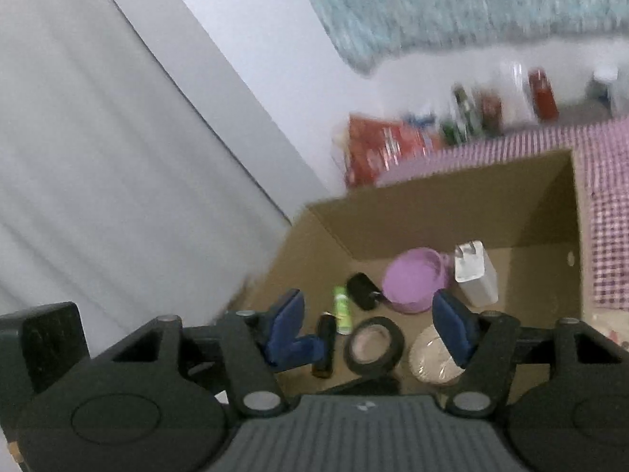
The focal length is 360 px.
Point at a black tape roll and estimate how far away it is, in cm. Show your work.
Location: (381, 329)
Opposite edges: (354, 372), (394, 322)
Apparent span = √((394 - 354)² + (372 - 322)²) = 64 px
Real span ≈ 6.8 cm
Distance from the camera = focal length × real span / apparent span = 360 × 6.8 / 64 = 38.2 cm
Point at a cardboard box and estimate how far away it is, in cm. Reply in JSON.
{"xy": [519, 206], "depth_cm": 33.7}
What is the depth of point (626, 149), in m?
0.358
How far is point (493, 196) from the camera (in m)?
0.343
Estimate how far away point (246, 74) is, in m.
1.086
